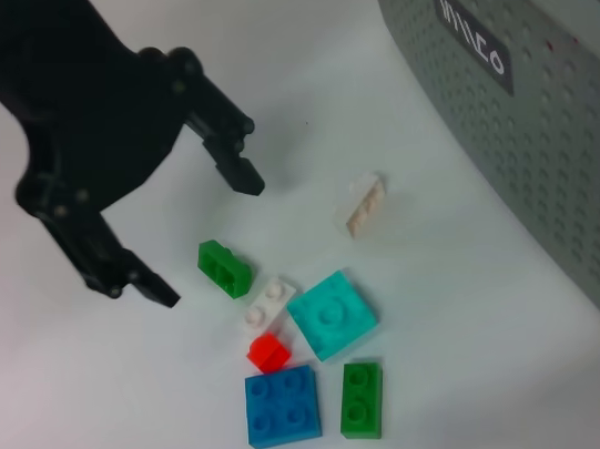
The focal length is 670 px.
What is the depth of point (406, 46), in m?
0.349
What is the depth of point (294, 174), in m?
0.371
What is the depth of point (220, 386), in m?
0.322
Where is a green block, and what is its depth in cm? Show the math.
Position in the image: (226, 268)
Edge pixels: (199, 245), (250, 288)
Span in pixels = √((250 − 199)² + (288 − 245)²) = 67 px
True span ≈ 3.6 cm
Depth = focal length × true span / span in pixels = 670 × 3.6 / 67 = 36.0 cm
